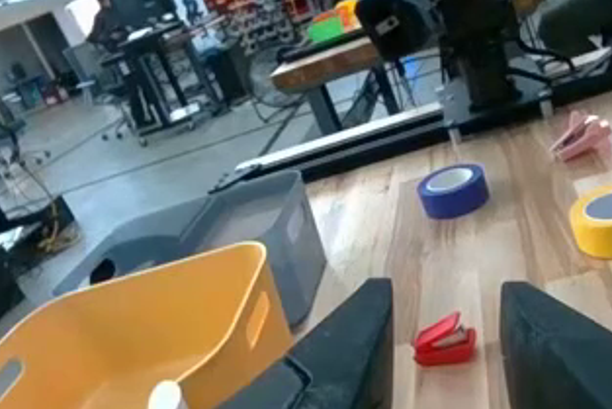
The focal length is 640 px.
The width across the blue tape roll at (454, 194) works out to 6.0 centimetres.
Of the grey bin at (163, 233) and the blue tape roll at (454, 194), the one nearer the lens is the blue tape roll.
